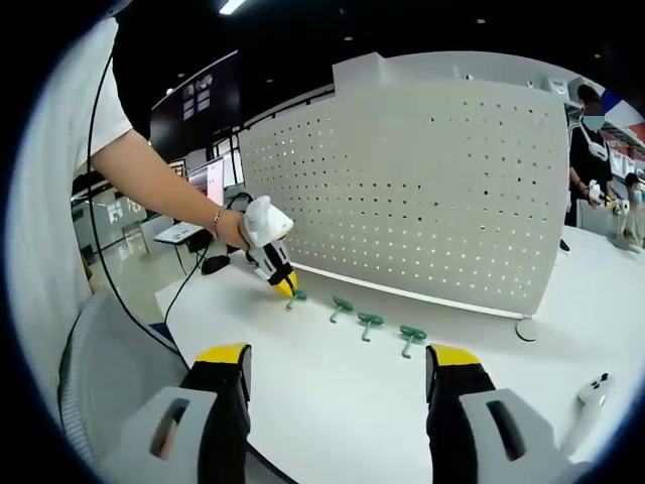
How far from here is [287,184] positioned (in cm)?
45.9

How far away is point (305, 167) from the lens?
0.41 m

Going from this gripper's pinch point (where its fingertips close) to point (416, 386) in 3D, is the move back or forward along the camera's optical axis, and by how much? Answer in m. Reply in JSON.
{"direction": "forward", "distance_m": 0.081}

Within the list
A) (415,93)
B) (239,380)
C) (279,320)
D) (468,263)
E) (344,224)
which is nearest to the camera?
(239,380)

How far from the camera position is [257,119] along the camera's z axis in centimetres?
405.8

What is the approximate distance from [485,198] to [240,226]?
39.2 centimetres

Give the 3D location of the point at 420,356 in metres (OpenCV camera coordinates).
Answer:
(0.120, 0.152, 0.253)

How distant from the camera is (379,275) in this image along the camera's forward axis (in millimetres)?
409

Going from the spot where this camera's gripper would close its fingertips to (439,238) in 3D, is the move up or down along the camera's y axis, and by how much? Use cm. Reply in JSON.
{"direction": "up", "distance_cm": 7.0}

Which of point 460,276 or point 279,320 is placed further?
point 279,320

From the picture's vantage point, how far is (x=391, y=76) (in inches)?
79.21

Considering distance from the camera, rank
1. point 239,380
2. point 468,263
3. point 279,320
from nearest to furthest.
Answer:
point 239,380, point 468,263, point 279,320

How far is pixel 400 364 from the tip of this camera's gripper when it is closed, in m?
0.18

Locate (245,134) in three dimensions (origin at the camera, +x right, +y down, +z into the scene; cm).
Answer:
(-24.2, -30.7, 48.4)

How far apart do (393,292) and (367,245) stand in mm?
107

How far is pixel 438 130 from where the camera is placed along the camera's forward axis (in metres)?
0.25

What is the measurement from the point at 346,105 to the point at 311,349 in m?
0.40

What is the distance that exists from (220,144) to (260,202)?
260.39 inches

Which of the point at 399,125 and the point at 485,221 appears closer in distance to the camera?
the point at 485,221

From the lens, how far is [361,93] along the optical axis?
0.28 m

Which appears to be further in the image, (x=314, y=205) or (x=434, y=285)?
(x=314, y=205)

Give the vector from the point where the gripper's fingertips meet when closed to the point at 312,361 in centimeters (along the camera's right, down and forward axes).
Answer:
(-4.2, 10.6, 14.4)

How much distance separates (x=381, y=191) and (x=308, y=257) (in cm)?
25.0

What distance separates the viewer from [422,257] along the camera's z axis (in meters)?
0.34

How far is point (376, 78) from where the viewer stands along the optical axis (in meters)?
2.10

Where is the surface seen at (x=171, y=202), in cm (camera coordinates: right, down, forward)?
(-26.3, -7.3, 26.5)

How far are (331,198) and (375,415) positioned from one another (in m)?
0.37
